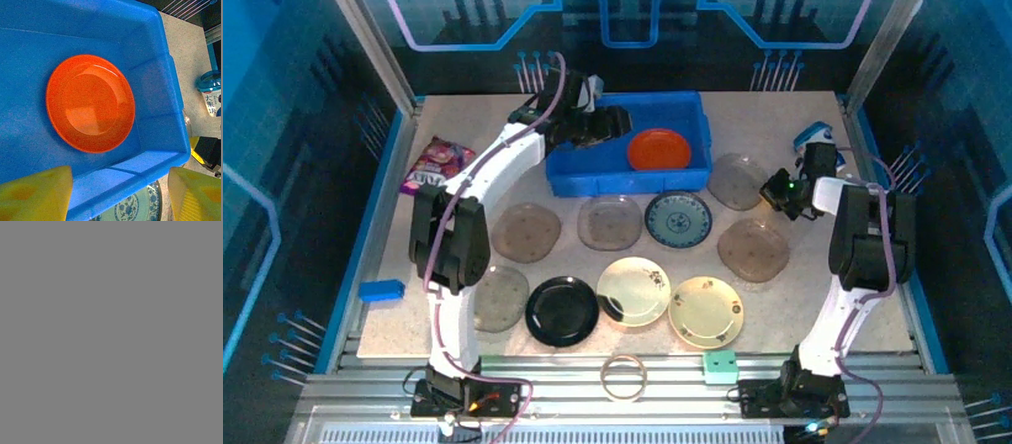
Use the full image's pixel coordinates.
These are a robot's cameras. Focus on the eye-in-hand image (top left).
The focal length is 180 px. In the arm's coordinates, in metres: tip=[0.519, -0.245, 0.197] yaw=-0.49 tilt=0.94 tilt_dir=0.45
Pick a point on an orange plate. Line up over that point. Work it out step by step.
Orange plate: pixel (90, 103)
Going straight down, the gripper lands at: (34, 162)
Gap right in the image ≈ 0.073 m
Gap up in the image ≈ 0.088 m
Image right, in the arm's axes = (cos(yaw), sin(yaw)) = (cos(-0.49), sin(-0.49)) = (0.882, -0.471)
Image up, in the arm's axes = (-sin(yaw), cos(yaw)) = (0.471, 0.882)
Move = gap right × image right + gap up × image up = 0.073 × (0.882, -0.471) + 0.088 × (0.471, 0.882) = (0.106, 0.043) m
Target = tip + move = (0.519, -0.245) + (0.106, 0.043) = (0.625, -0.202) m
Length of the move = √(0.106² + 0.043²) = 0.114 m
Lined up to begin with (within 0.02 m)? 0.114 ≥ 0.02, so no
